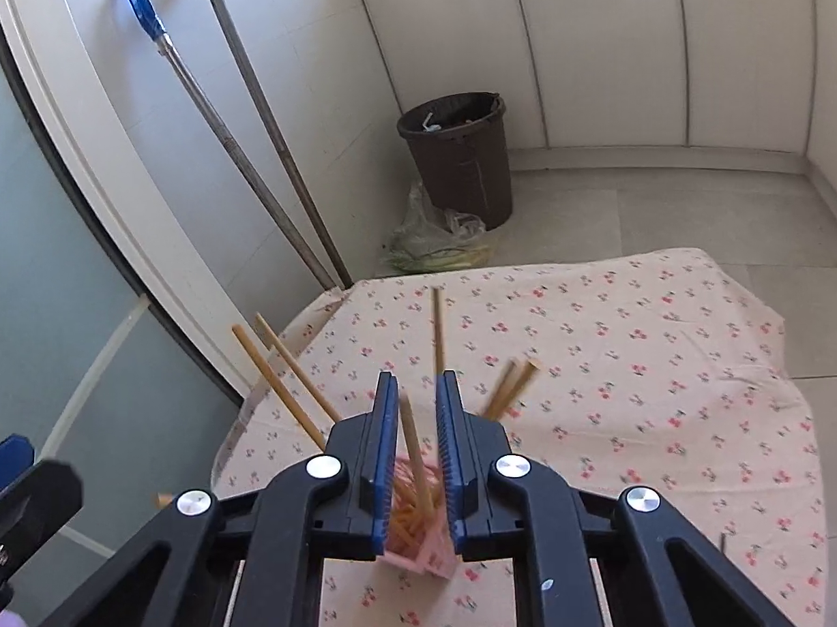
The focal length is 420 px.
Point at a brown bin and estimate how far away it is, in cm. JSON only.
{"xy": [462, 163], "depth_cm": 89.8}
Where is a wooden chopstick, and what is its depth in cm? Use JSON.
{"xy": [277, 385], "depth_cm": 26.0}
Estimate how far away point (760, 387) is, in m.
0.292
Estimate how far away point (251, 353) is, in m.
0.261
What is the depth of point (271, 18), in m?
0.653
